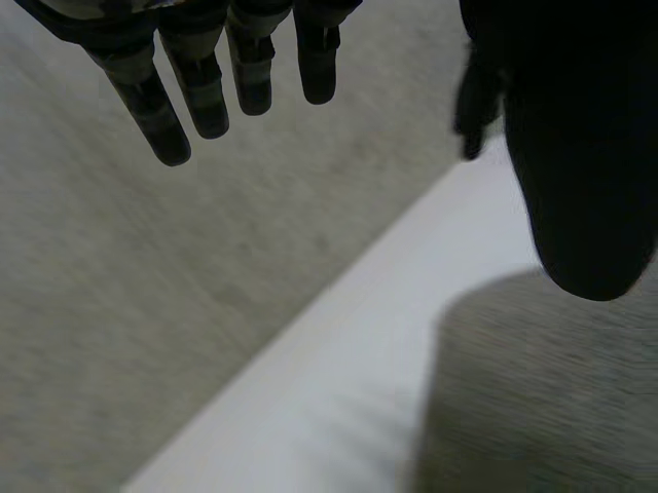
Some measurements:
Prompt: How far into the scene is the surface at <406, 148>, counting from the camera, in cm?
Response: The distance from the camera to the surface at <406, 148> is 83.0 centimeters.

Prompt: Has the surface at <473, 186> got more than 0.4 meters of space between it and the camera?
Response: yes

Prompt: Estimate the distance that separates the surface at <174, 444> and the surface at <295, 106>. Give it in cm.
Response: A string stretched from the surface at <174, 444> to the surface at <295, 106> would measure 58.0 centimeters.

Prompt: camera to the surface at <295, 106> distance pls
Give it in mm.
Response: The surface at <295, 106> sits 726 millimeters from the camera.

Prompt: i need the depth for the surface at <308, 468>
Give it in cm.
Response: The distance from the camera to the surface at <308, 468> is 32.6 centimeters.

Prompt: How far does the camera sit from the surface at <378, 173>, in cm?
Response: The distance from the camera to the surface at <378, 173> is 79.4 centimeters.

